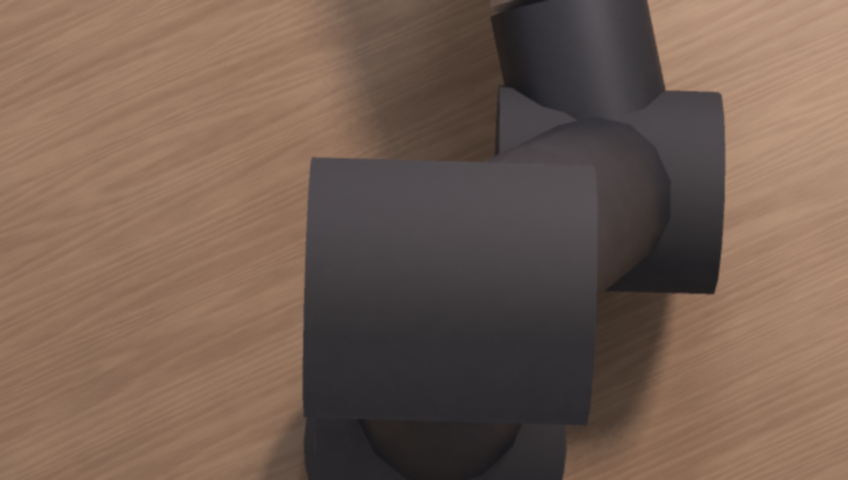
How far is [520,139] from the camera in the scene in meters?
1.266

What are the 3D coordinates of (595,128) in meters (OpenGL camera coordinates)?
(0.059, 0.039, -1.235)

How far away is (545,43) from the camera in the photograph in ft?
4.177

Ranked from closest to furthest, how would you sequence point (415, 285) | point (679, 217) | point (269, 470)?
point (415, 285), point (679, 217), point (269, 470)

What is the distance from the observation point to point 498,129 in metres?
1.284

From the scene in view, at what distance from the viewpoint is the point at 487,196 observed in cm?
98.9

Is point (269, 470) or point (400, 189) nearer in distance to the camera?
point (400, 189)

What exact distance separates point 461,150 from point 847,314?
0.523 feet

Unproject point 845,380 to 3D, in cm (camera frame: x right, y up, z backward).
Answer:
(16.0, -5.3, -135.4)

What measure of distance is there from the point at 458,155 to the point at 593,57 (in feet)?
0.360

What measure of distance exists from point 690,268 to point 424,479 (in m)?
0.171

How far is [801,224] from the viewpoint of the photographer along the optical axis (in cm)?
136.2

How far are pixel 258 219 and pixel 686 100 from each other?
0.180 meters

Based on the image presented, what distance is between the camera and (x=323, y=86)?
1.367 metres

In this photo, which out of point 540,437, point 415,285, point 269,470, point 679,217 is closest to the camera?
point 415,285

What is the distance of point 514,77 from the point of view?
1285 mm

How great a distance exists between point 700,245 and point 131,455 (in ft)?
0.778

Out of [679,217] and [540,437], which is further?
[679,217]

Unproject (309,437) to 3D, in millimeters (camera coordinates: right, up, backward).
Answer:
(-42, -73, -1316)

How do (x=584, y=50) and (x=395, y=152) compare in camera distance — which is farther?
(x=395, y=152)

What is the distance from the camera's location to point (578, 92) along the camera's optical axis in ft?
4.168

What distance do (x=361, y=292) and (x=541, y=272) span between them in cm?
5.0

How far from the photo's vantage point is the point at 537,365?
0.983m
